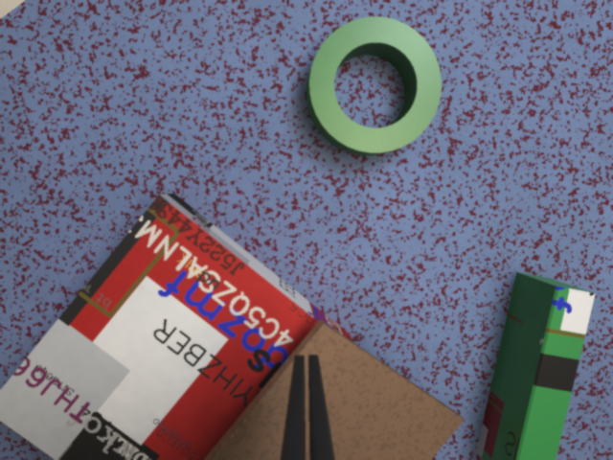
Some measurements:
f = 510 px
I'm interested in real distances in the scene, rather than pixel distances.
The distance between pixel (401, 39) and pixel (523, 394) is 14.5 cm.
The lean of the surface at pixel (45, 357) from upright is 90°.
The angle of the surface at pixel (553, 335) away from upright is 89°.
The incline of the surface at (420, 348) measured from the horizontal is 0°.
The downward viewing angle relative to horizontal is 84°.
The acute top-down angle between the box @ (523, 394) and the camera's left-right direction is 79°.
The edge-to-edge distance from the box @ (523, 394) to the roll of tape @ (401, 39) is 7.5 cm.
